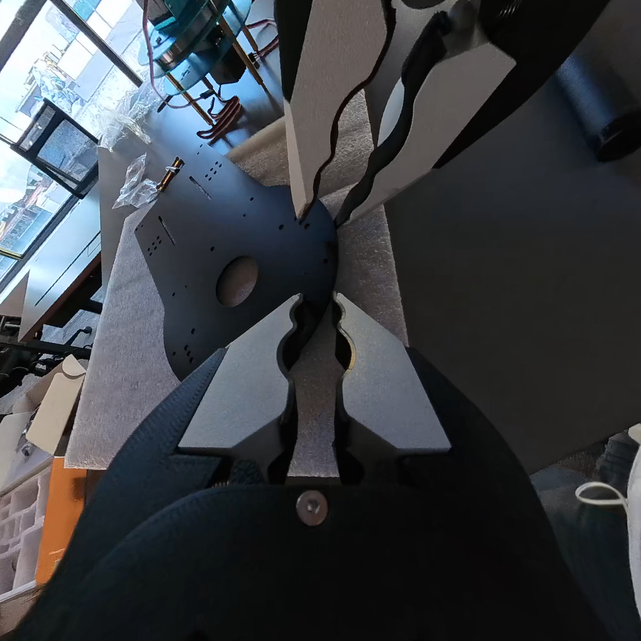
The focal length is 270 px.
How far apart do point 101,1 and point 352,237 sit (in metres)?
3.66

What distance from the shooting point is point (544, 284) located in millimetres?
116

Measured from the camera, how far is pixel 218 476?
0.198 ft

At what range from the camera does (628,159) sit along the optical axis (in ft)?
0.38

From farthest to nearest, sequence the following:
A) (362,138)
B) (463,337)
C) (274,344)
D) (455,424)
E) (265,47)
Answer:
(265,47) > (362,138) > (463,337) > (274,344) > (455,424)

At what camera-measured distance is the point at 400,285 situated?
0.477 ft

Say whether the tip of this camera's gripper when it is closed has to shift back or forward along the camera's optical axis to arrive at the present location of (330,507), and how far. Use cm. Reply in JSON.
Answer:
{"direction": "back", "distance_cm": 10.2}

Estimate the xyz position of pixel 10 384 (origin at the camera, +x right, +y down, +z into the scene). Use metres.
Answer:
(-2.332, 0.481, 2.025)

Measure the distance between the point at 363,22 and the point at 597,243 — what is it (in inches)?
4.77

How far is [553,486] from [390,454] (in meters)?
0.42

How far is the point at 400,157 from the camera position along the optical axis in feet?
0.39

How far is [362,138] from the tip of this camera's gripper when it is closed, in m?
0.12

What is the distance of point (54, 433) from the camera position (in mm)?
792

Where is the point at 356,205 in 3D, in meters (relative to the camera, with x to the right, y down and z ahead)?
(0.019, -0.060, 0.141)

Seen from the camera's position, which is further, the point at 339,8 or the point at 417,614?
the point at 339,8

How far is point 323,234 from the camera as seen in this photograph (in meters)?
0.17

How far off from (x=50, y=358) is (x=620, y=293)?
3328 millimetres

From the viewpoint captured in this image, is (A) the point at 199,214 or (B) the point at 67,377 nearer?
(A) the point at 199,214

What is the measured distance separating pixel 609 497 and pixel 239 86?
0.57 m

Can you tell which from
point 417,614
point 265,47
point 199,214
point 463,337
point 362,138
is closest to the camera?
point 417,614

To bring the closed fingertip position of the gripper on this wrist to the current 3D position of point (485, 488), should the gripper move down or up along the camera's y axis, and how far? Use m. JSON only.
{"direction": "down", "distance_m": 0.050}

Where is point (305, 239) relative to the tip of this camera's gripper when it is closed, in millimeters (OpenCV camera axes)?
(-9, -38, 20)

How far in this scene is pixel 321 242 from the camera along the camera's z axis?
16.5 cm

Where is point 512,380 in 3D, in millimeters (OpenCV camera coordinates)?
(79, 25, 111)

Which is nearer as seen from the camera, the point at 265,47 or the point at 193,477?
the point at 193,477

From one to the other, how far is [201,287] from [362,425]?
18.2 centimetres

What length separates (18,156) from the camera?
2.59 meters
